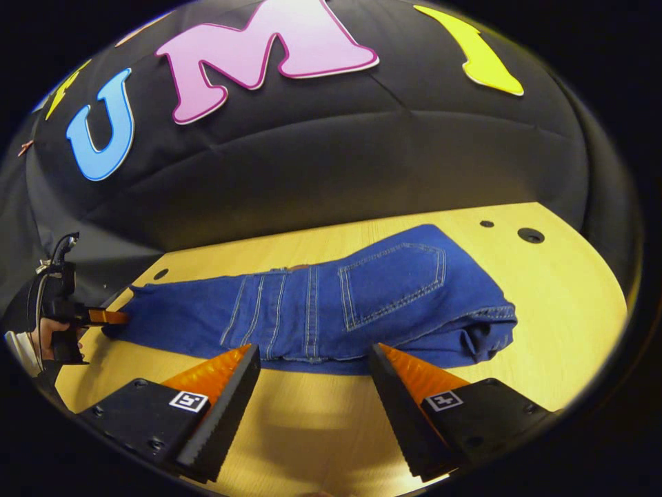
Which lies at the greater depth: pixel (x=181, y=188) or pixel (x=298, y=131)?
pixel (x=181, y=188)
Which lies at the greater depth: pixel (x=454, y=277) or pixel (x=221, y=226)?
pixel (x=221, y=226)
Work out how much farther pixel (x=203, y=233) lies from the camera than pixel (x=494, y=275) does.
22.3cm
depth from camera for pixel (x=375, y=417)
13.3cm
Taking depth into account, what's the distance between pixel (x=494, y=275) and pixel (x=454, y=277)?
9.7cm
